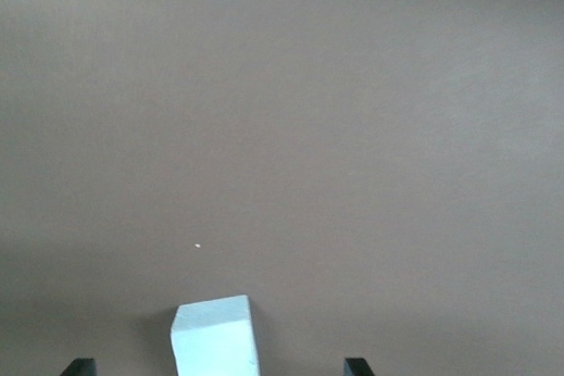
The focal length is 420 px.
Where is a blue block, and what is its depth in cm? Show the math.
Pixel: (213, 345)
Edges: (175, 359), (254, 345)
Size in the image = √((254 − 175)² + (359 − 345)²) = 80 px
Real size ≈ 5.7 cm
Depth = focal length × real size ÷ size in the image = 420 × 5.7 ÷ 80 = 29.9 cm
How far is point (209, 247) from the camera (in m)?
0.358
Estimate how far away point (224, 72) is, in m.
0.338
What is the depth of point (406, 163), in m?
0.351
